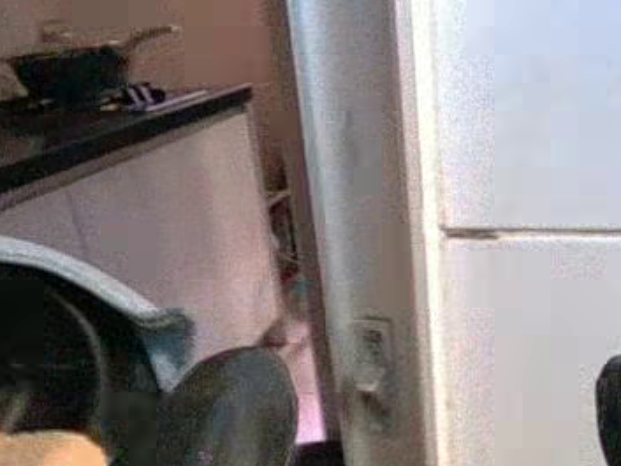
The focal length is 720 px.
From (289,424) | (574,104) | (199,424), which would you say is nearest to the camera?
(199,424)

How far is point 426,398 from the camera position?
0.325 meters

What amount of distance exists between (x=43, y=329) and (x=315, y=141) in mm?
122

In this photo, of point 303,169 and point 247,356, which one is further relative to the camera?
point 303,169

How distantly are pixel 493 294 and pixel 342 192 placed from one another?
8.1cm

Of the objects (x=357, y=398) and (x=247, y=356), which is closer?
(x=247, y=356)

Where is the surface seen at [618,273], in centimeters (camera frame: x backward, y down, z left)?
(-28.8, 1.6, -12.8)

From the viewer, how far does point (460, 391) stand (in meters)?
0.330

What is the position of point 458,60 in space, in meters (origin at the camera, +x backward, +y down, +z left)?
(-0.276, -0.065, -0.057)

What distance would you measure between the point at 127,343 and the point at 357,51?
13.5 centimetres

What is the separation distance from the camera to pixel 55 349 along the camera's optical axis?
0.244 metres

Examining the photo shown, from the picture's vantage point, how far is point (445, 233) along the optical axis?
11.97 inches

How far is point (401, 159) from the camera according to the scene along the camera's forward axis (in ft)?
0.941

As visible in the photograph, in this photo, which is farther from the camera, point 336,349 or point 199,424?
point 336,349

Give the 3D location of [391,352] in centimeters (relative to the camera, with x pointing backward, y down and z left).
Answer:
(-32.0, 5.4, -3.7)

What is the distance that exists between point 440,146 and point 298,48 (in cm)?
6.7

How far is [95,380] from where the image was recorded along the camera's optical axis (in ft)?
0.774

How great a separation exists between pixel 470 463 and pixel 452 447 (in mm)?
14

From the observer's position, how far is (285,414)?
0.326 ft

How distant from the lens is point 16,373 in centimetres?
24.2

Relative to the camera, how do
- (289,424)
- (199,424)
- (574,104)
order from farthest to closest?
(574,104) > (289,424) > (199,424)

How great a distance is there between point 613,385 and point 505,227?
8.19 inches

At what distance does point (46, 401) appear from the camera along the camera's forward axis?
234 mm
